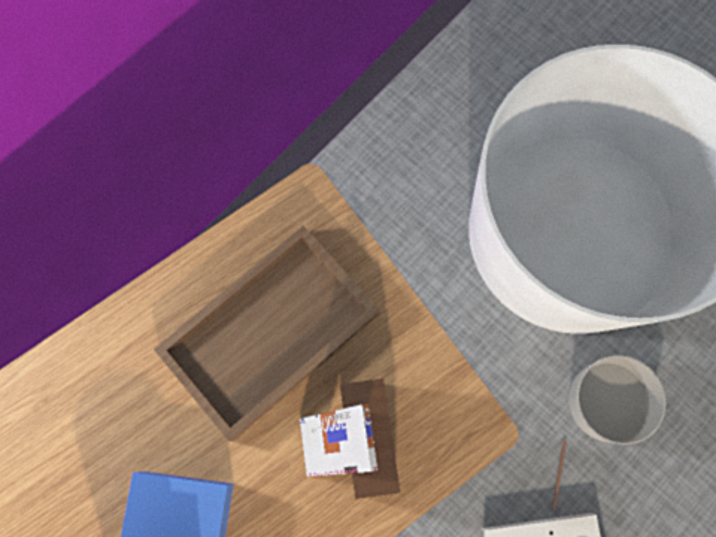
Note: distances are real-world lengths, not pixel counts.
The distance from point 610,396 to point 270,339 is 34.4 cm.
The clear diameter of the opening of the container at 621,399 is 8.1 cm.
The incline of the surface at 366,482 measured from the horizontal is 0°.
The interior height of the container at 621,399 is 3.2 cm.
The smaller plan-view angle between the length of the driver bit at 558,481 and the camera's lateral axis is 77°.
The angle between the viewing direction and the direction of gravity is 14°.
